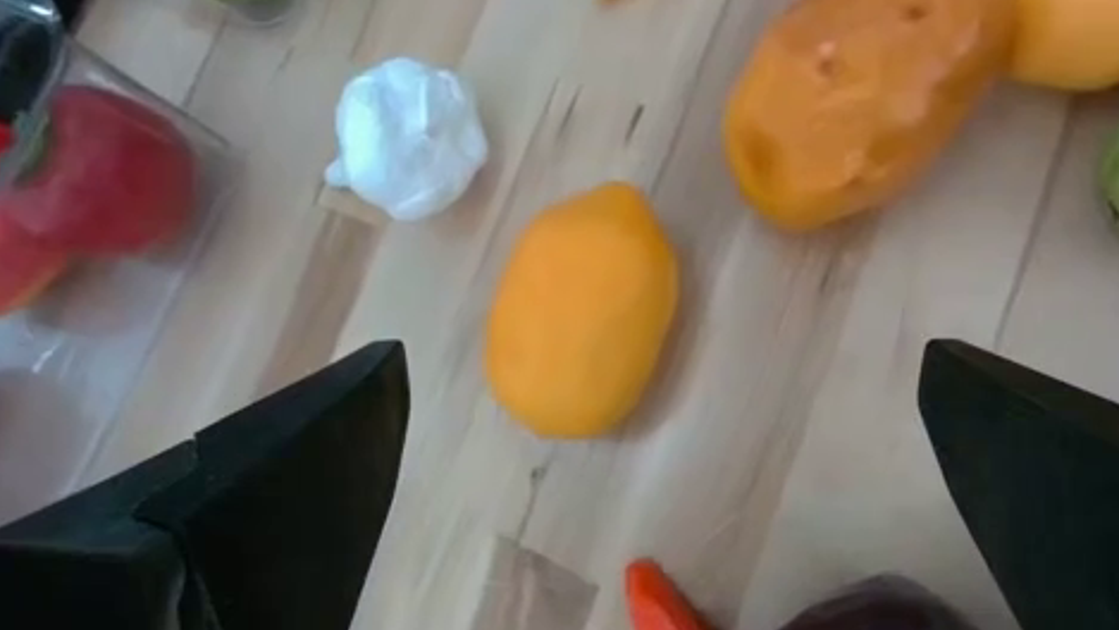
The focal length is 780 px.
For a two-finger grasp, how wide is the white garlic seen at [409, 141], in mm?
roughly 54 millimetres
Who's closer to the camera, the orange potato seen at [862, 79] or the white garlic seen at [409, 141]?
Pretty sure it's the orange potato.
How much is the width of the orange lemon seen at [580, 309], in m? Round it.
About 0.05 metres across.
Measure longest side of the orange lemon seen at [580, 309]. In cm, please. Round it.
It's about 8 centimetres long.
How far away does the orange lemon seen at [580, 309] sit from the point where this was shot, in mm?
It's about 225 millimetres away.
